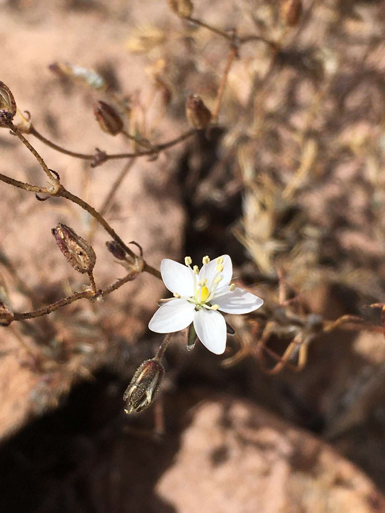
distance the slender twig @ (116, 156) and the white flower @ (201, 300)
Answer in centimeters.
1.9 centimeters
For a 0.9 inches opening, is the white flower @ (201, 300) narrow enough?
yes
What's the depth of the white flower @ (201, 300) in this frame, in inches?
2.7 inches
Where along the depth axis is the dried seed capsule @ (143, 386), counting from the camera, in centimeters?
6.5 centimeters
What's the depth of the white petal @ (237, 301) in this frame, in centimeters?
6.8 centimeters
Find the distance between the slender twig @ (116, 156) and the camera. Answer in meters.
0.076 meters
